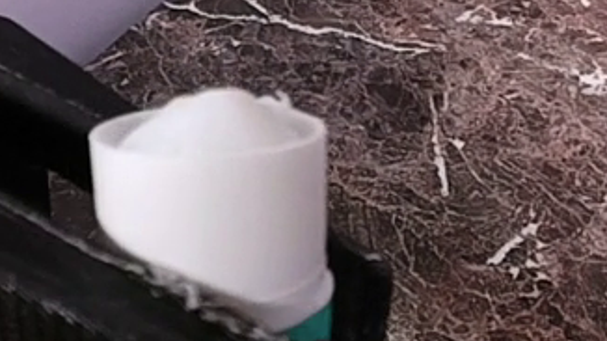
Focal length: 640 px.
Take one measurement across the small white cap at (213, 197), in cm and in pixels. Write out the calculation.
True size ≈ 2.1 cm
Edges: (95, 197), (326, 197)
Size in the image = 326 - 95 = 231 px
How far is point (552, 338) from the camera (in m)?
0.307
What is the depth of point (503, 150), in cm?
37.5
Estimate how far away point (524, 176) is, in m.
0.360
